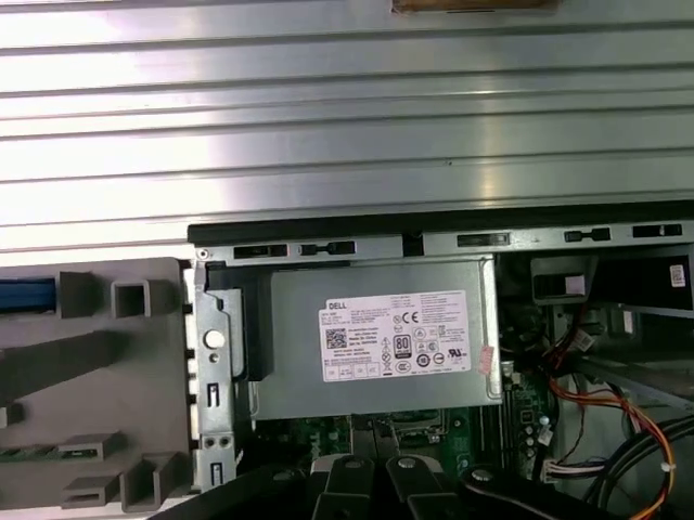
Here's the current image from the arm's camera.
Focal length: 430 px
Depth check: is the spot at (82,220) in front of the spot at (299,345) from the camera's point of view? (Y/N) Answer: N.
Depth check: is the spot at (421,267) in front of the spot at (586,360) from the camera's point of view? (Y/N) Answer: Y.
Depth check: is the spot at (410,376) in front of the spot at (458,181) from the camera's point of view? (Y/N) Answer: Y.
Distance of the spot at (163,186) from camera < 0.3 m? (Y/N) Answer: N.
